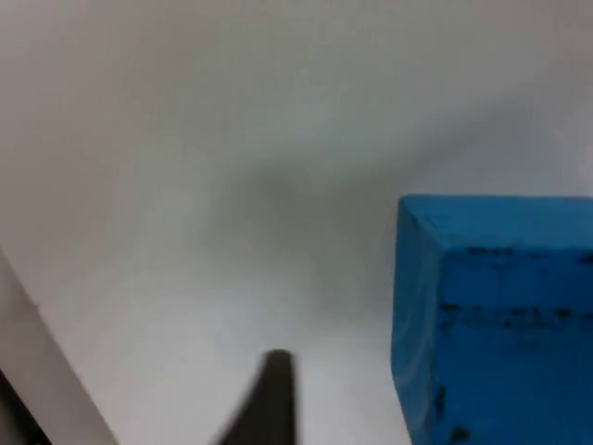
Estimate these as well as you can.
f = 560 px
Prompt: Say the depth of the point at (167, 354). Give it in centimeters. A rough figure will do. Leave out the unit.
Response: 16

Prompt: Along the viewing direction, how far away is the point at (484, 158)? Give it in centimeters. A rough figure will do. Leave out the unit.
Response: 14

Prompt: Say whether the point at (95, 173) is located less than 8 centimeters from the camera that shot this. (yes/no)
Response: no

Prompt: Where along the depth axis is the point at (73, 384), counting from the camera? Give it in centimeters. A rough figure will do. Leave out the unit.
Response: 16

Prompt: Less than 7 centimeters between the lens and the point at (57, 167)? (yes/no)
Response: no

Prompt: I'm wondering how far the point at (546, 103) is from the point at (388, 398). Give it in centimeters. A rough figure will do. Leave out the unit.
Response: 9

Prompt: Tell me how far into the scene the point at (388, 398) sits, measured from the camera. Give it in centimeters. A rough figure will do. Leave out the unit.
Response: 16

